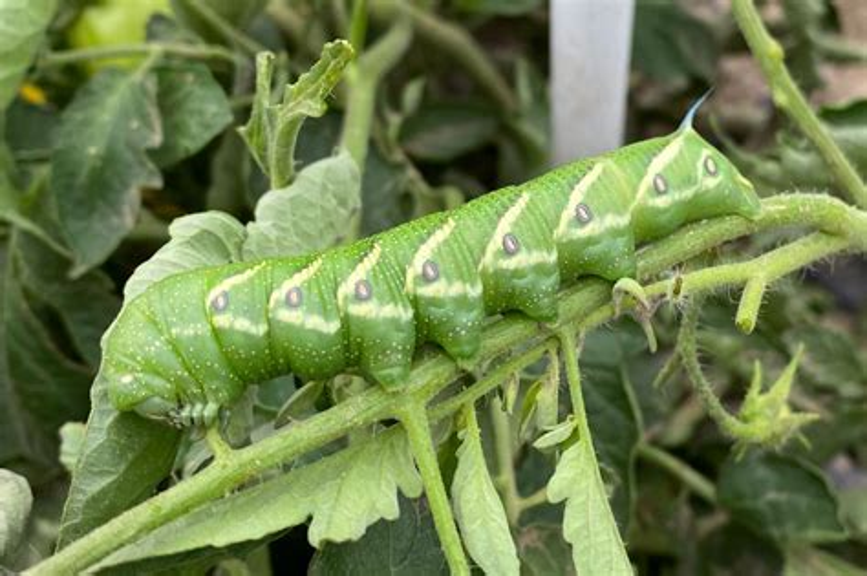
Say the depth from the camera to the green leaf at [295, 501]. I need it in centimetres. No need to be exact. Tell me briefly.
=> Roughly 23 centimeters.
